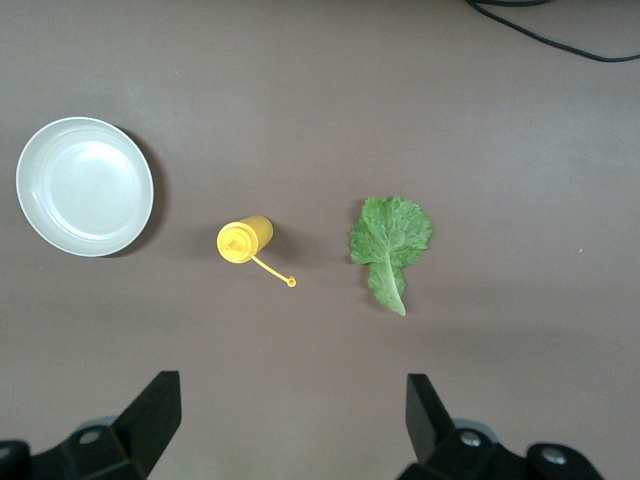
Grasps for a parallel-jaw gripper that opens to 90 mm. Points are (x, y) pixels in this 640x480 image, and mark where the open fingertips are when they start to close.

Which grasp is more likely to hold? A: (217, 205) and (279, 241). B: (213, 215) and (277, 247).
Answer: B

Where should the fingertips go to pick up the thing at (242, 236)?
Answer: [[226, 263], [251, 213]]

